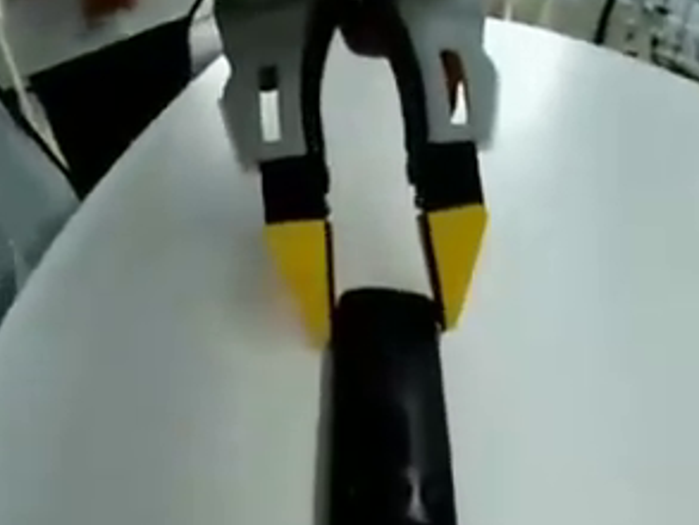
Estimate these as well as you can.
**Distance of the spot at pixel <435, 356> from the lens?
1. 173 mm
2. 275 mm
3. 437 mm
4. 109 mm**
1. 173 mm

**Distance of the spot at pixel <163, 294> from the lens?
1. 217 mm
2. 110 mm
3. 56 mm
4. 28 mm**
1. 217 mm

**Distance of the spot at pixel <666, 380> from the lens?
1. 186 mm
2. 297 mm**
1. 186 mm

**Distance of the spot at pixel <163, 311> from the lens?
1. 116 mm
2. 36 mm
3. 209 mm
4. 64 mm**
3. 209 mm

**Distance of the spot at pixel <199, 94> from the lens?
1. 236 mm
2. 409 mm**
2. 409 mm

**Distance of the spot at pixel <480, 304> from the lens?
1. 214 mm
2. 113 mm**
1. 214 mm

